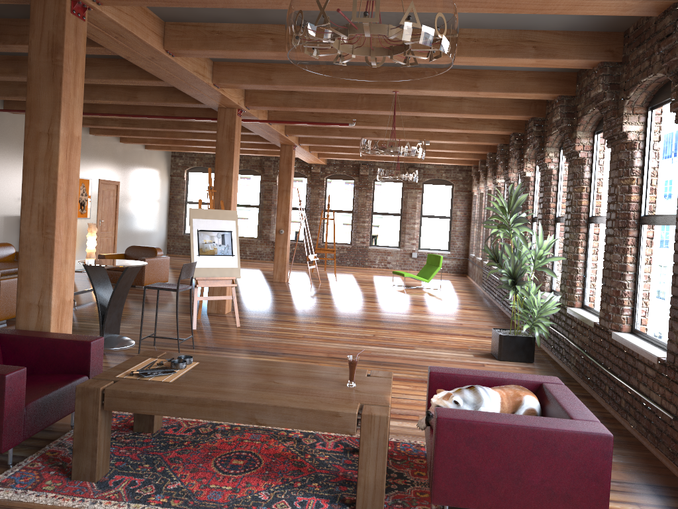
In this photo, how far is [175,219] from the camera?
1847cm

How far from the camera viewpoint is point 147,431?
401 cm

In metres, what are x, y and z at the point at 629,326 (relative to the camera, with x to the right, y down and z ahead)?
(2.59, 0.88, 5.22)

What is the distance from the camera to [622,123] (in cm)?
524

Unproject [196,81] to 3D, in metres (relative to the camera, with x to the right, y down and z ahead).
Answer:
(-1.70, -1.74, 7.00)

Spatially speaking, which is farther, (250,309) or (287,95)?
(250,309)

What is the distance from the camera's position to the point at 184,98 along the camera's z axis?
8816mm

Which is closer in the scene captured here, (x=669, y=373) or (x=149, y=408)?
(x=149, y=408)

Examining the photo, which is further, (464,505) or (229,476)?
(229,476)

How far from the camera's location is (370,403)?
3.26 metres

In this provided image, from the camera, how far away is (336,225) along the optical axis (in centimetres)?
1805

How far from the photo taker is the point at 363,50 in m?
2.94

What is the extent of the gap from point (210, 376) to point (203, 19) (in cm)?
360

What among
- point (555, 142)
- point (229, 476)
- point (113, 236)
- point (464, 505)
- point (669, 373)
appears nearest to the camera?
point (464, 505)

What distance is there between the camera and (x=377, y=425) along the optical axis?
3.08 m

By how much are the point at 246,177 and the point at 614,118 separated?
1409cm

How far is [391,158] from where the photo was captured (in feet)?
24.8

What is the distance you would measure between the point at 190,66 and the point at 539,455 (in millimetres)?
5355

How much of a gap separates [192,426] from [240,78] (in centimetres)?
444

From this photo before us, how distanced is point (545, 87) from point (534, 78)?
0.17 meters

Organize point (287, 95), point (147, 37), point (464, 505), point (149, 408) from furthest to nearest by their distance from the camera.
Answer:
point (287, 95)
point (147, 37)
point (149, 408)
point (464, 505)

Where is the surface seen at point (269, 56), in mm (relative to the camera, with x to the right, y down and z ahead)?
(-688, -1702, 5831)

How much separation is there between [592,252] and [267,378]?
4.37m
